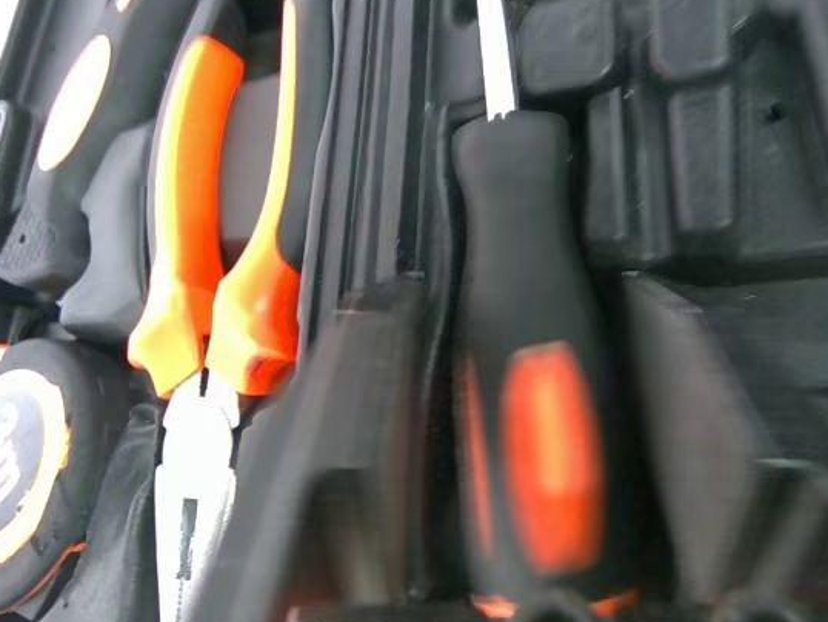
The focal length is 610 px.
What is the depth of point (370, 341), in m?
0.074
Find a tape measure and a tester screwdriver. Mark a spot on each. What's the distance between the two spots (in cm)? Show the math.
Tape measure: at (54, 397), depth: about 13.6 cm
Tester screwdriver: at (547, 499), depth: about 7.0 cm
Offset in the image plane: about 10.4 cm
Depth offset = 13.6 - 7.0 = 6.6 cm
Total distance = sqrt(offset in the image plane^2 + depth offset^2) = sqrt(10.4^2 + 6.6^2) = 12.3 cm
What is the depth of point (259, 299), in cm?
11.4
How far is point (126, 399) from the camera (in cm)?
13.8
